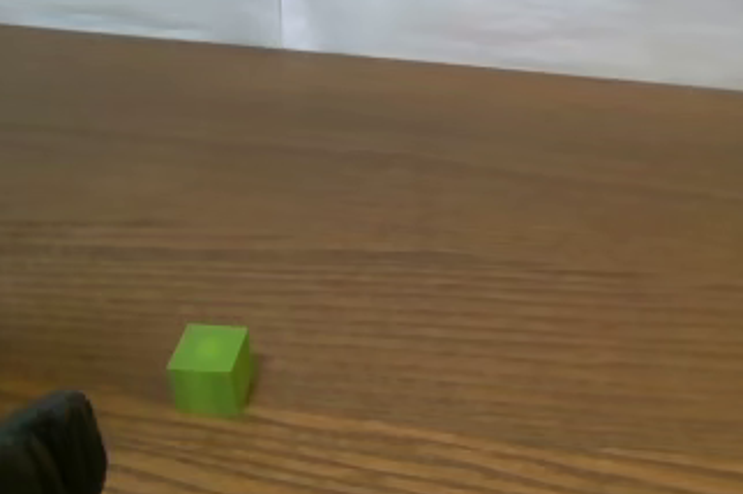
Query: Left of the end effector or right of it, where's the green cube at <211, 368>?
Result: Left, I think.
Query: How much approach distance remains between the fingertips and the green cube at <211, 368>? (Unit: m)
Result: Looks like 0.163 m.
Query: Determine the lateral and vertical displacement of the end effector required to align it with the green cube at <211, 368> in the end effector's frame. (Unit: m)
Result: You'd move 0.107 m left and 0.130 m down.
